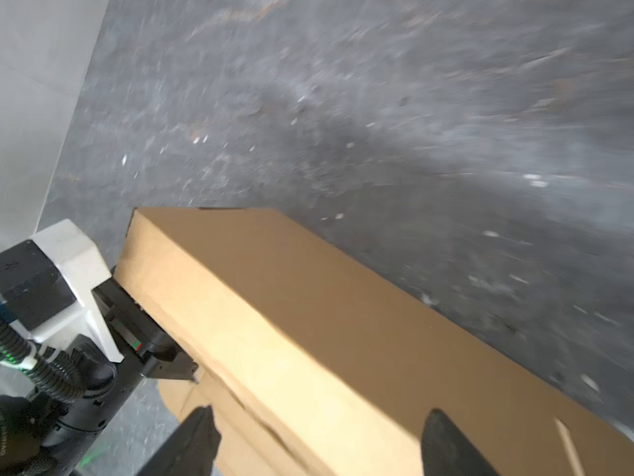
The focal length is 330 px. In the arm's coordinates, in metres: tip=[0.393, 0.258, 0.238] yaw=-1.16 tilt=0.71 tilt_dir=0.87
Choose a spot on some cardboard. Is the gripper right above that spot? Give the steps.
Cardboard: at (333, 361)
Going straight down, the gripper lands at: (366, 370)
Offset right in the picture ≈ -0.014 m
Offset up in the picture ≈ 0.004 m
Picture right, in the arm's axes = (cos(yaw), sin(yaw)) = (cos(-1.16), sin(-1.16)) = (0.399, -0.917)
Picture up, in the arm's axes = (-sin(yaw), cos(yaw)) = (0.917, 0.399)
Move = offset right × picture right + offset up × picture up = -0.014 × (0.399, -0.917) + 0.004 × (0.917, 0.399) = (-0.002, 0.014) m
New position = tip + move = (0.393, 0.258) + (-0.002, 0.014) = (0.391, 0.272) m
Distance to move = √((-0.002)² + 0.014²) = 0.014 m
Lined up (within 0.02 m)? 0.014 < 0.02, so yes
